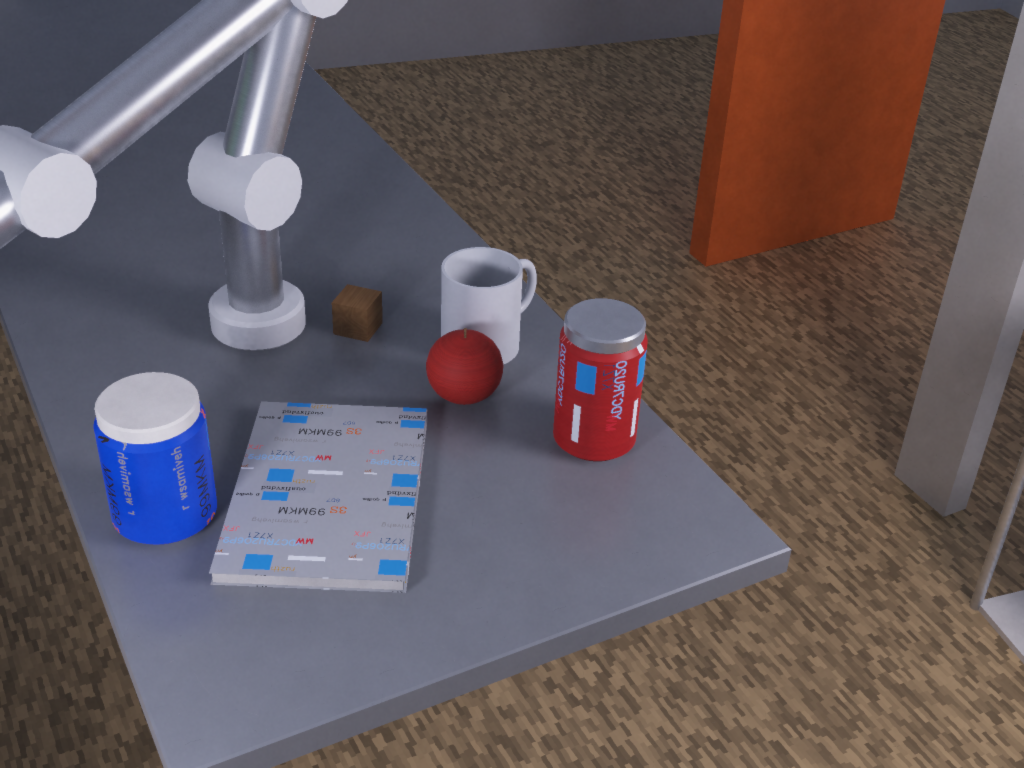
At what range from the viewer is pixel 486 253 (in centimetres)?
132.5

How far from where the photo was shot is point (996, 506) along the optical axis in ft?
8.008

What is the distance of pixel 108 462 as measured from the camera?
1038 mm

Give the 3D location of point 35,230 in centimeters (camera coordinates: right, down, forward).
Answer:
(-40.2, -12.9, 107.9)

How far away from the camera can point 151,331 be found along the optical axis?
1.347 metres

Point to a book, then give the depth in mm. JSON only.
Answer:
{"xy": [324, 499], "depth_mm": 1120}

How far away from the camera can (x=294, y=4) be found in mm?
1188

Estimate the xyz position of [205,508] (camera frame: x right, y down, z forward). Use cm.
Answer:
(-26.1, 10.6, 108.9)

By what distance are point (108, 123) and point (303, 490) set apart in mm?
360

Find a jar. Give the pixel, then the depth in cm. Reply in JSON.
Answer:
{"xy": [599, 379], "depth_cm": 113.6}

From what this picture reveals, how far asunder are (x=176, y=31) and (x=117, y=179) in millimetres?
528

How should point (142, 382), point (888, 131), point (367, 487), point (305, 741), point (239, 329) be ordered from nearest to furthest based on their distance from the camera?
point (305, 741) < point (142, 382) < point (367, 487) < point (239, 329) < point (888, 131)

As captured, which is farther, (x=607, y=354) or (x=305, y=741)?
(x=607, y=354)

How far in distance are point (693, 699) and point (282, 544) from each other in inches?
44.61

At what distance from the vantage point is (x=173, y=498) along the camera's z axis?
41.55 inches

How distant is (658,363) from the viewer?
278.9cm

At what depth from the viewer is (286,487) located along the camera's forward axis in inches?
44.54

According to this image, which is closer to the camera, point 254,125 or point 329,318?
point 254,125

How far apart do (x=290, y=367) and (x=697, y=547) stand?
1.512 ft
